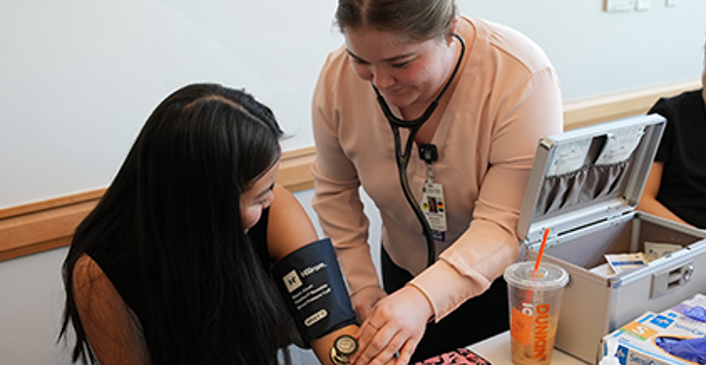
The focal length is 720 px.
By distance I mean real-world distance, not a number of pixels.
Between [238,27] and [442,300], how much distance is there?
1140 millimetres

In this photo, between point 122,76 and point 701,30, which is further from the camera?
point 701,30

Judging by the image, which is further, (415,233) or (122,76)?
(122,76)

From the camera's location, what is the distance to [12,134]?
181 cm

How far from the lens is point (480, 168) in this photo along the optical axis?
143cm

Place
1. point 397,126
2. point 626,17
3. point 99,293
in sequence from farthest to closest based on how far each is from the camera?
point 626,17
point 397,126
point 99,293

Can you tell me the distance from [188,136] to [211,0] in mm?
972

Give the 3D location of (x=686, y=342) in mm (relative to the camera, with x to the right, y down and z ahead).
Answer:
(523, 250, 1104)

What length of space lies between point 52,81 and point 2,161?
23cm

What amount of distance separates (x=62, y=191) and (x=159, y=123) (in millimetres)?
881

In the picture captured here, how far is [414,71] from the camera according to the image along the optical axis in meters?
1.25

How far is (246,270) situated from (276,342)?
0.54ft

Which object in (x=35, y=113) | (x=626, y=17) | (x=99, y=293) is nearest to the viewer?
(x=99, y=293)

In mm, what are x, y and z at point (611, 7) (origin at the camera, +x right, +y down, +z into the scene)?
(1037, -701, 2853)

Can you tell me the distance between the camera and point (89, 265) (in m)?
1.23

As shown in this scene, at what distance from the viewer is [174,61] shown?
2.00 m

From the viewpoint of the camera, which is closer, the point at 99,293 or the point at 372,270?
the point at 99,293

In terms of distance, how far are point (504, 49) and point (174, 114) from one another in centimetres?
64

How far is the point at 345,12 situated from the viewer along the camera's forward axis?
1.24m

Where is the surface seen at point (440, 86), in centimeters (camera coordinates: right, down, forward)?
(17, -19, 139)

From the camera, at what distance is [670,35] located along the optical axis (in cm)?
310

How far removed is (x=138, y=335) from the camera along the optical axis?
1246 millimetres

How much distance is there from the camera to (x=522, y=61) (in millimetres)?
1373
